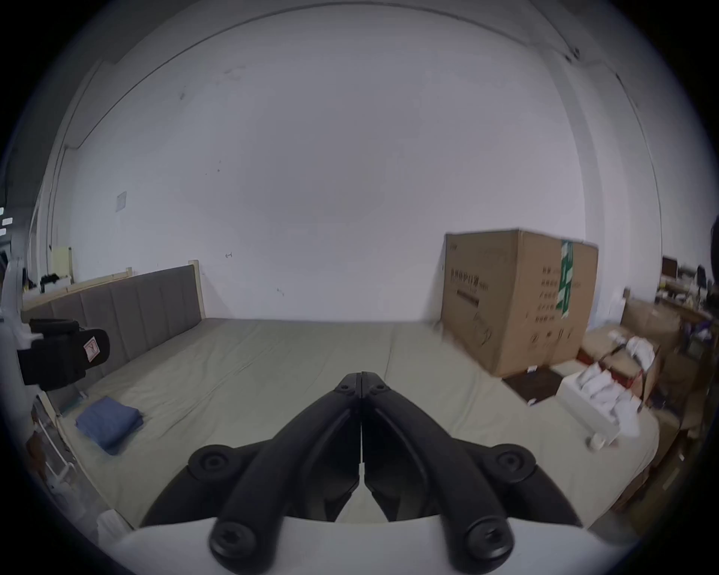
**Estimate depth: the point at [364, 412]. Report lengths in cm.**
Somewhere near 8.2 cm.

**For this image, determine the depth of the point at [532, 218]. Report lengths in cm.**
102.4 cm from the camera.

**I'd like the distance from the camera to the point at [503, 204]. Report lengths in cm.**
I'd say 102.8 cm.

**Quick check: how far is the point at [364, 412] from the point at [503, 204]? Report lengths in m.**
Around 1.399 m, point to point.

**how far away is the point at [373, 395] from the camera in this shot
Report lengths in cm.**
8.1 cm from the camera.

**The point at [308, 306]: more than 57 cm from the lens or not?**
yes

